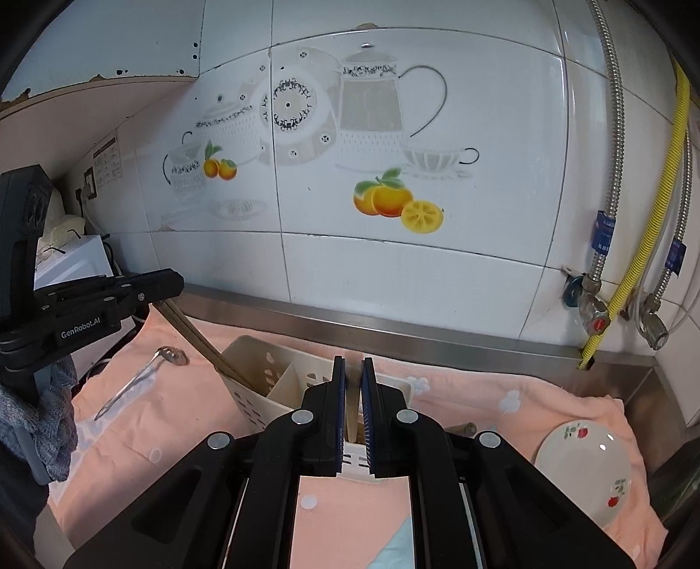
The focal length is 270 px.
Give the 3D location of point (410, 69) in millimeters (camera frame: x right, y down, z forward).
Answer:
(60, -225, 190)

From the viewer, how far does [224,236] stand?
0.369m

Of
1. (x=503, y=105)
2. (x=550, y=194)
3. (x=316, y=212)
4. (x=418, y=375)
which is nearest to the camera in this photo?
(x=503, y=105)

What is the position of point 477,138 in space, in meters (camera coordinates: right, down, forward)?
(0.126, -0.157, 0.210)

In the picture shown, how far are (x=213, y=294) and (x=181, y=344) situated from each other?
0.145 meters

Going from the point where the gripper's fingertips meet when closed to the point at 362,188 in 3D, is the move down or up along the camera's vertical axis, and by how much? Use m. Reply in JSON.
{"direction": "up", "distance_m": 0.155}

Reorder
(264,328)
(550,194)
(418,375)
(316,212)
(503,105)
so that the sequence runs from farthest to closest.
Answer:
1. (264,328)
2. (418,375)
3. (316,212)
4. (550,194)
5. (503,105)

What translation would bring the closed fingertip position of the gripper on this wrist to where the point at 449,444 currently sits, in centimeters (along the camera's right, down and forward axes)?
(2.6, 0.4, -6.7)

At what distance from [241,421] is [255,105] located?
1.384ft

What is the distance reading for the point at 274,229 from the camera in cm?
33.7

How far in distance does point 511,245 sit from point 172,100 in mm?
515

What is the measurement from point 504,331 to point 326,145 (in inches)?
12.37

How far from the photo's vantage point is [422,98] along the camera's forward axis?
204 mm

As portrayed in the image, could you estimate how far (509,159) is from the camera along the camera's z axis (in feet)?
0.685

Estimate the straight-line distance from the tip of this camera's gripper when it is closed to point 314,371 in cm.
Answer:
15.6

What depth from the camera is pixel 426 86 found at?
19.6 centimetres

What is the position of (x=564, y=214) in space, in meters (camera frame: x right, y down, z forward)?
(0.233, -0.090, 0.212)

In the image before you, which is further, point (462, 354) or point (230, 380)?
point (462, 354)

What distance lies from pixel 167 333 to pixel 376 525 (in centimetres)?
52.6

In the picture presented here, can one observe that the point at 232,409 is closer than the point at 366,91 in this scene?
No

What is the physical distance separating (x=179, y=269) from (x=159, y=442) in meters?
0.319

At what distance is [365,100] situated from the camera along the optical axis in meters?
0.222

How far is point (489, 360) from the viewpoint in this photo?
31.0 centimetres

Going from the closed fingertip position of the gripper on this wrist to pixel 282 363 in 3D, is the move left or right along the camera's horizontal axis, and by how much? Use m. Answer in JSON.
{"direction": "left", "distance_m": 0.076}

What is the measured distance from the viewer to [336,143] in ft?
0.839

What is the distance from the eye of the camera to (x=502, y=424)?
1.029 feet

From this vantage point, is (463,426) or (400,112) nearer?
(400,112)
